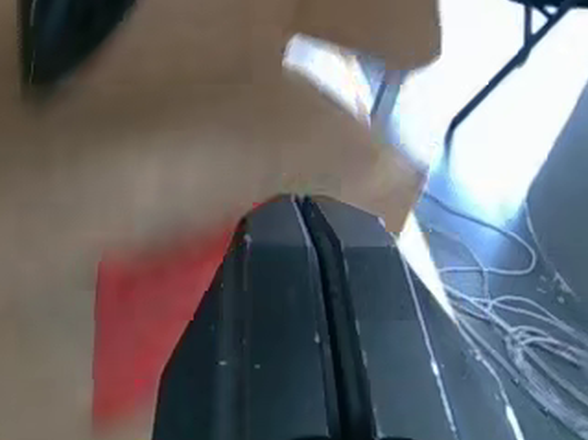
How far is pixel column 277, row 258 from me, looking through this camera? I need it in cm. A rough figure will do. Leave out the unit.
7
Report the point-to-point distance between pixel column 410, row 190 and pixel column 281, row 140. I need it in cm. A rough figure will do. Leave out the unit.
4
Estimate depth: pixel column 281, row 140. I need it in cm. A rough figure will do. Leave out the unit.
23
